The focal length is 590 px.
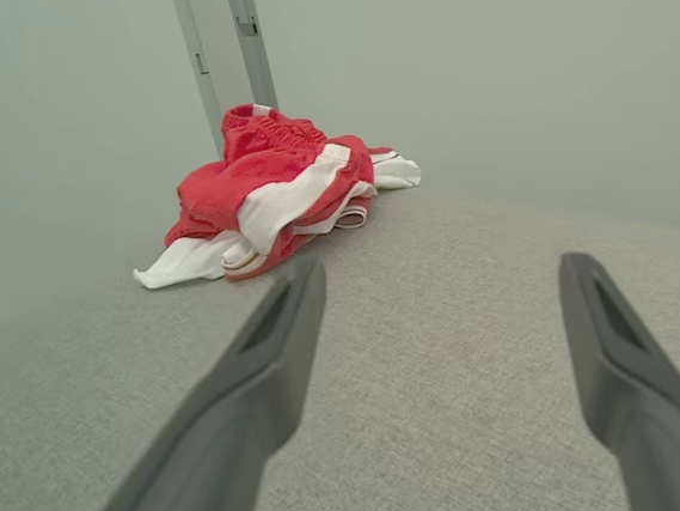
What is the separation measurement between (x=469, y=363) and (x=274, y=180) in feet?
0.71

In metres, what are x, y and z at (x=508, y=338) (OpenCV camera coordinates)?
(0.098, 0.048, 0.335)

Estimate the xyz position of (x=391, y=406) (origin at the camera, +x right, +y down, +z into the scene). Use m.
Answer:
(0.028, 0.079, 0.311)

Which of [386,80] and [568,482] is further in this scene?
[386,80]

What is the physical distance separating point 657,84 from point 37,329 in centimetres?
67.5

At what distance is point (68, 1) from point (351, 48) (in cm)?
41.2

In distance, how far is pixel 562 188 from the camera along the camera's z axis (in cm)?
79.3

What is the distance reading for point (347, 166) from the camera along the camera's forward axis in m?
0.51

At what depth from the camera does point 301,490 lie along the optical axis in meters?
0.28

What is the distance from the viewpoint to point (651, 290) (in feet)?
1.14

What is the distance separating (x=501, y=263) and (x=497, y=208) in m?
0.11

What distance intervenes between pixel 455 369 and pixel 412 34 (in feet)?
2.15

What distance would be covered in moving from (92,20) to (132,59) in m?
0.08

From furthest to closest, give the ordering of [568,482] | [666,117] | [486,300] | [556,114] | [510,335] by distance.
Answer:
[556,114] > [666,117] > [486,300] > [510,335] > [568,482]

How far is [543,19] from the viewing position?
2.307 ft

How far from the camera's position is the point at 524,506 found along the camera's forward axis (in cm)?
24.1

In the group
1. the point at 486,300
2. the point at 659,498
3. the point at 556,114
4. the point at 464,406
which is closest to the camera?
the point at 659,498

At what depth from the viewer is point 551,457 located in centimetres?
25.7

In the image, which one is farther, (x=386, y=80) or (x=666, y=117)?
(x=386, y=80)

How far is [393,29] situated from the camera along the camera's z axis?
868 millimetres

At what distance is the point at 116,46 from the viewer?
3.069ft

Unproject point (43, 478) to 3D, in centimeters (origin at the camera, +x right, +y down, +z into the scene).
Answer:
(-15.8, 12.0, 34.4)

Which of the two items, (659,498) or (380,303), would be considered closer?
(659,498)
